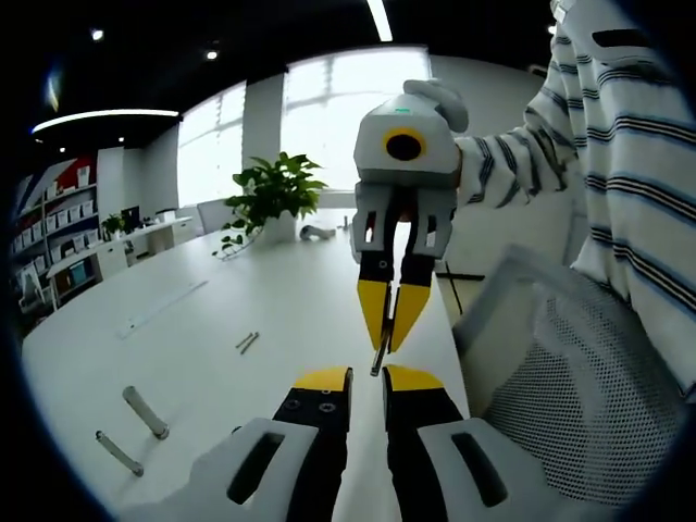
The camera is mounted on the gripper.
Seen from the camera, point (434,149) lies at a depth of 13 cm.
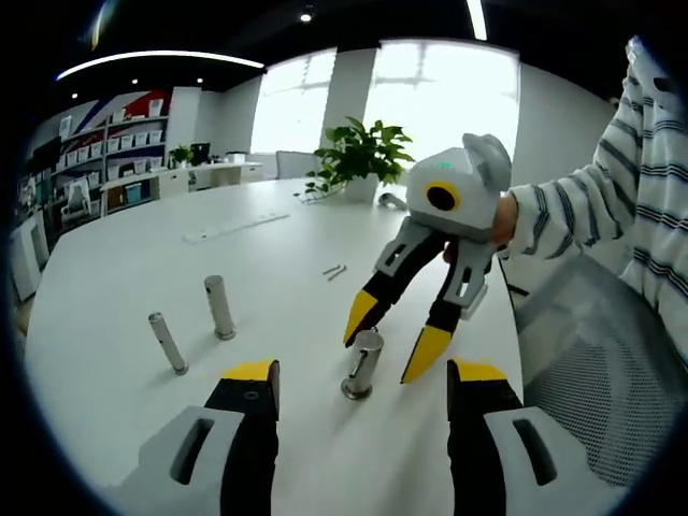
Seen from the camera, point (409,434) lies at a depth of 14 cm.
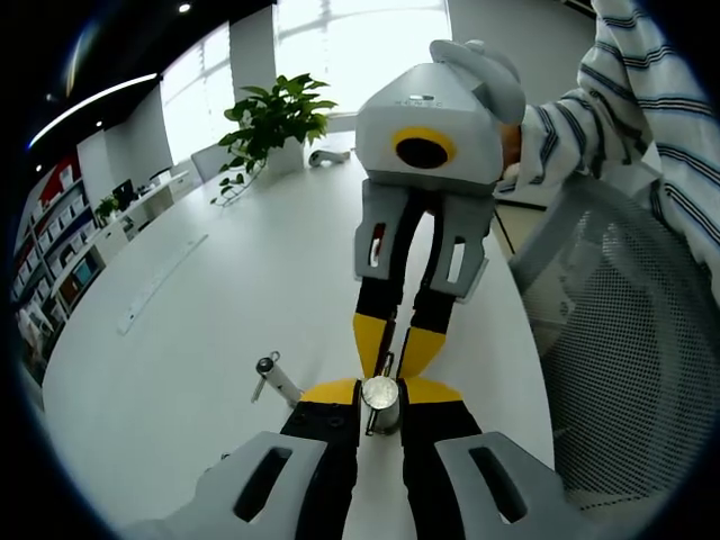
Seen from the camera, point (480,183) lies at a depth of 11 cm.
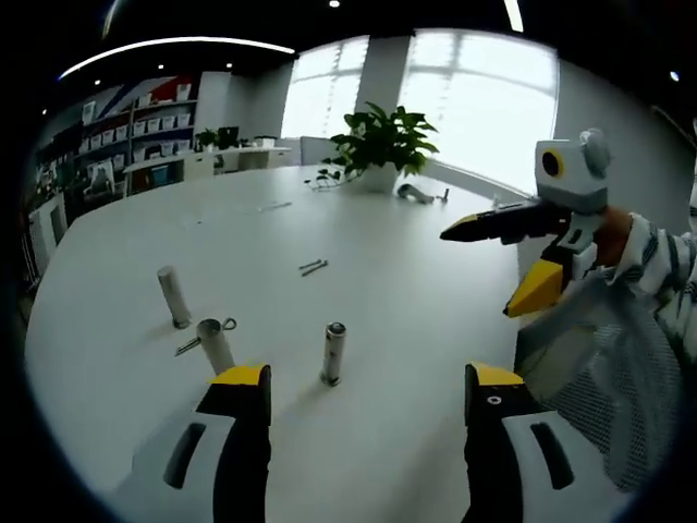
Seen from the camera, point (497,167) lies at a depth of 189 cm.
